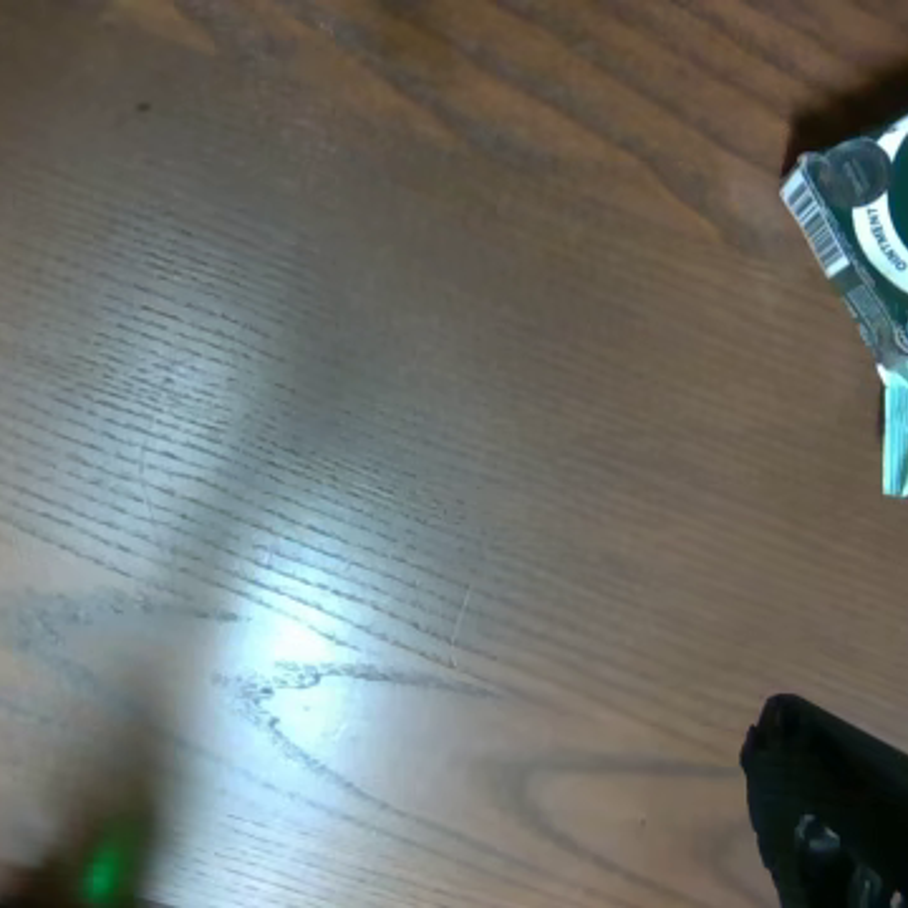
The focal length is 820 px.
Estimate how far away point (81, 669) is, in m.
0.320
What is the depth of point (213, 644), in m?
0.314
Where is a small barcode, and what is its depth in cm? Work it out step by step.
Pixel: (798, 192)
Endpoints: (789, 177), (839, 271)
Size in pixels = √((839 − 789)² + (271 − 177)²) = 106 px
True size ≈ 3.0 cm
Distance from the camera = focal length × true size ÷ size in pixels = 820 × 3.0 ÷ 106 = 23.2 cm
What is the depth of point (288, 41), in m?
0.234
